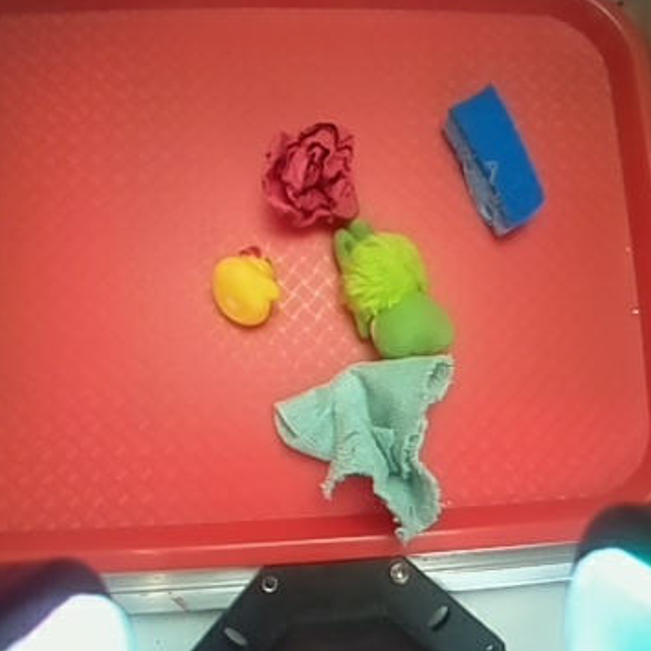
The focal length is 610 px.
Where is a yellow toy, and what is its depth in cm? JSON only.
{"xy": [244, 286], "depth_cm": 27.1}
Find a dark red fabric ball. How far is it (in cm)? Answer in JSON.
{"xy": [308, 171], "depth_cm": 26.5}
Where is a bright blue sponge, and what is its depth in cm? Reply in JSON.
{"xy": [494, 160], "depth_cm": 29.2}
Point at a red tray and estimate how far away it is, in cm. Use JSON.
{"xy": [39, 209], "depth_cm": 28.8}
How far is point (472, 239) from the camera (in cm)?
31.0
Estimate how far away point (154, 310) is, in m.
0.29
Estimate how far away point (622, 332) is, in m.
0.31
